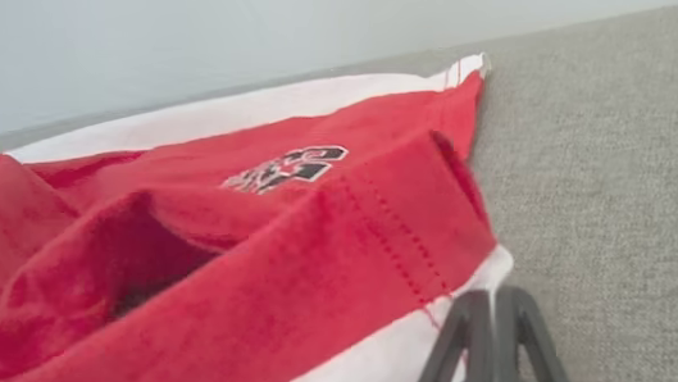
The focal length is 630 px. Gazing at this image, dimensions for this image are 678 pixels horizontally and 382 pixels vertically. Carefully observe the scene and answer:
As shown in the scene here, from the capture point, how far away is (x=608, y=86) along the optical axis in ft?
0.687

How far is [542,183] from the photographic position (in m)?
0.176

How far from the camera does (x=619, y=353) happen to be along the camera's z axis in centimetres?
11.6

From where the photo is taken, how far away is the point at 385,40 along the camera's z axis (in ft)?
1.649

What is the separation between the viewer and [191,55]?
1.931 ft

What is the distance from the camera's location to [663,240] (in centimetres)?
13.6

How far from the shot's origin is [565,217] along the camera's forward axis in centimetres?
15.8

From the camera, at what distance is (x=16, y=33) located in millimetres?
655
